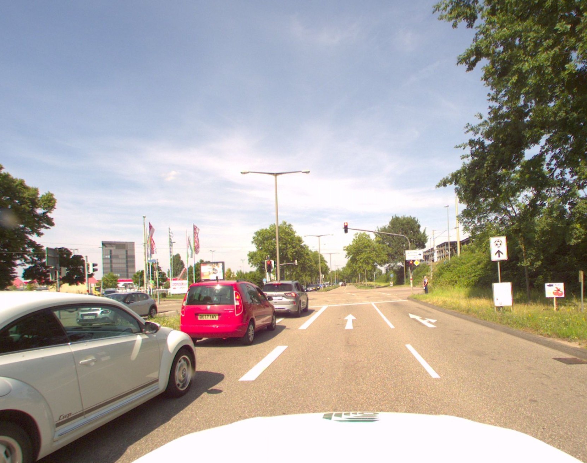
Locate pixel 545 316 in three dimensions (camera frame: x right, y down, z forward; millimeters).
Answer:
(7864, 2547, 9448)

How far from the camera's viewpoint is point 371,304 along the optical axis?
70.3ft

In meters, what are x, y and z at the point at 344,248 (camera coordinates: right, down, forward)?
(12.14, 3.90, 78.37)

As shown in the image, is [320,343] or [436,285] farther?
[436,285]

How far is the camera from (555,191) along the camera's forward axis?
11339 millimetres

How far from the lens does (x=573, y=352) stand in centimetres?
573

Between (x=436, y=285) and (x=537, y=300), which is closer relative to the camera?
(x=537, y=300)

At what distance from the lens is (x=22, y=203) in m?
53.1

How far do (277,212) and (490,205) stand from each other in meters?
16.4

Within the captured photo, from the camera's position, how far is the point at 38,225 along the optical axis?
56834 millimetres

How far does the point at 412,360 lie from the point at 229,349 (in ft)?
13.9

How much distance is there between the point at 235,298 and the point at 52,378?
5.48 metres

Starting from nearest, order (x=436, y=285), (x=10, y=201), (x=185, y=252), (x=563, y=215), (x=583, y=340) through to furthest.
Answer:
(x=583, y=340) → (x=563, y=215) → (x=436, y=285) → (x=10, y=201) → (x=185, y=252)

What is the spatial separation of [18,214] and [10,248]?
4867mm

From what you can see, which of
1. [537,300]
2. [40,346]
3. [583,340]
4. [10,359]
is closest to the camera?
[10,359]

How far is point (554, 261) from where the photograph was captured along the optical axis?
1842cm

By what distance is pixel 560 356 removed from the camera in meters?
5.61

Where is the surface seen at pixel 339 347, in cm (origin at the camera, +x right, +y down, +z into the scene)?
(107, 265, 762)

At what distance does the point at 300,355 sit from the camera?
699cm

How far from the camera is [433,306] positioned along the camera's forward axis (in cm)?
1726

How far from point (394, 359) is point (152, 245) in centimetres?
5642

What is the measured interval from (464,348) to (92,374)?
6.62 metres

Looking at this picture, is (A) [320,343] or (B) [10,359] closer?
(B) [10,359]
